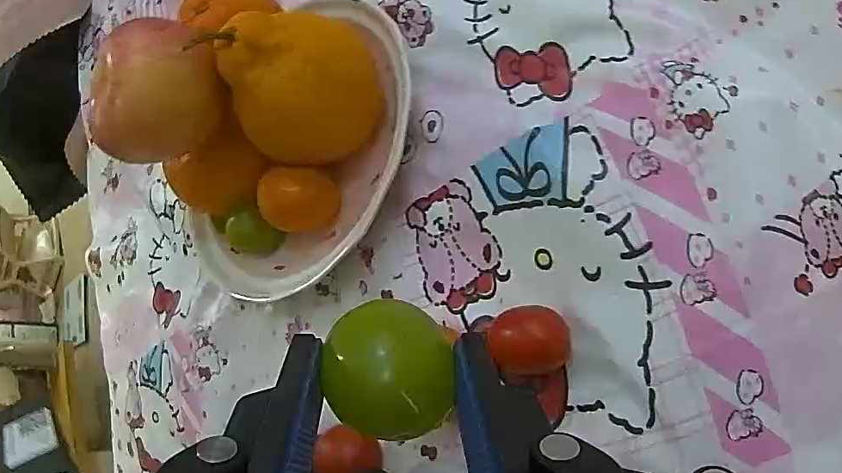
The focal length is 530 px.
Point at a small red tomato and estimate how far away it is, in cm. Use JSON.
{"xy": [530, 340], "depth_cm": 19.8}
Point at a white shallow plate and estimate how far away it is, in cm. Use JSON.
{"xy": [229, 269], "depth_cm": 32.8}
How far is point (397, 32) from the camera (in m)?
0.273
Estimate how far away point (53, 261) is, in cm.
195.3
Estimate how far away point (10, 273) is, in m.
1.828
